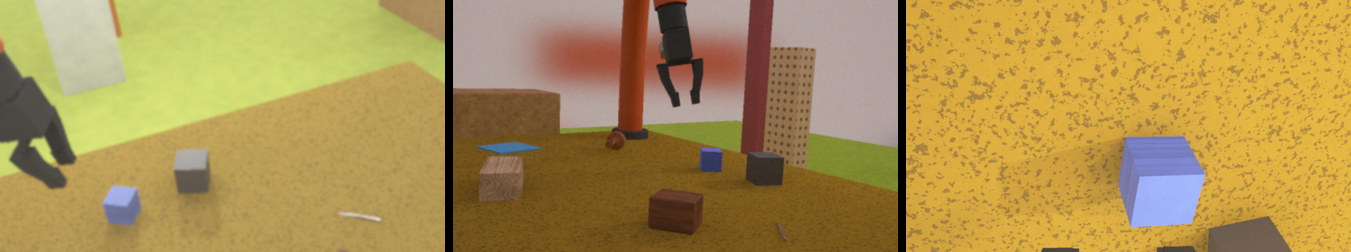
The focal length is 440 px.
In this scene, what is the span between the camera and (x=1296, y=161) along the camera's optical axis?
28.8 cm

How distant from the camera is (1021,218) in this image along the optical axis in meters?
0.27

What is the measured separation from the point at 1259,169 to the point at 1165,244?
0.08 metres

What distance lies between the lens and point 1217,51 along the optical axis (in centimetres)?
23.1

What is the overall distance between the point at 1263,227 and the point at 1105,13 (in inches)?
7.44

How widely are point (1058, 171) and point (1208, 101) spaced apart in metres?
0.10

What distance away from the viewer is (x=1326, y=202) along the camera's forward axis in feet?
1.04

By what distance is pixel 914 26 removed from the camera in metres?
0.19

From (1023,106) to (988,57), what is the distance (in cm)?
3.2

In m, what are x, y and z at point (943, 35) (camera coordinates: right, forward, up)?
(-0.084, 0.197, 0.041)

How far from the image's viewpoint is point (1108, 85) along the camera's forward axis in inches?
8.99

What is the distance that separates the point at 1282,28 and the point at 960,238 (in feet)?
0.73

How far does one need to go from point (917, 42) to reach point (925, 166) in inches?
2.80

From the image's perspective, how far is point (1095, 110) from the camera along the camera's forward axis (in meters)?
0.23

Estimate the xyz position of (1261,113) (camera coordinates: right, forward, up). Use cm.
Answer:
(7.8, 26.0, 0.7)

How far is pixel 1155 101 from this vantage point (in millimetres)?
240

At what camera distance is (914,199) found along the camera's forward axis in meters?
0.24

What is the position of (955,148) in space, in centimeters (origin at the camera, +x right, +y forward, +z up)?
(-9.1, 23.0, -1.2)
